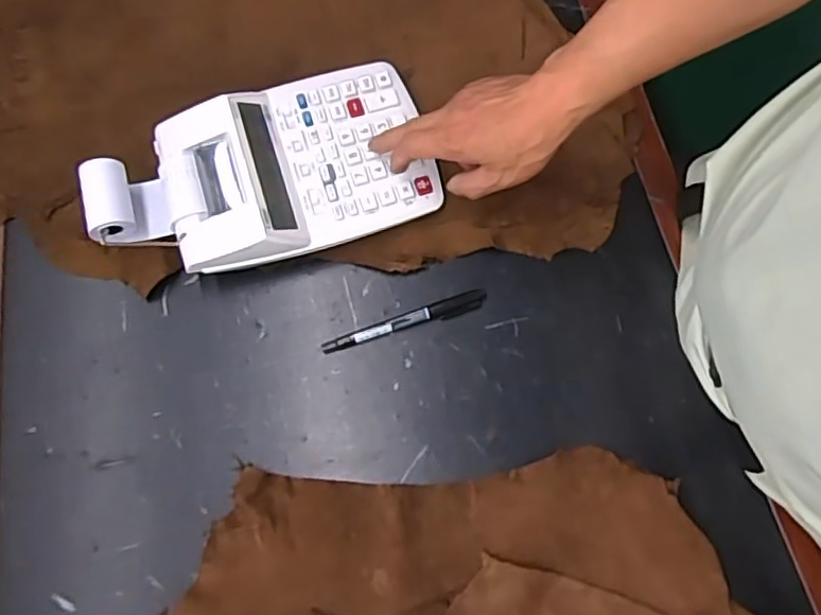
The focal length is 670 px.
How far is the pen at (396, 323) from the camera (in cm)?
54.6
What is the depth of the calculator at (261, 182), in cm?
56.4
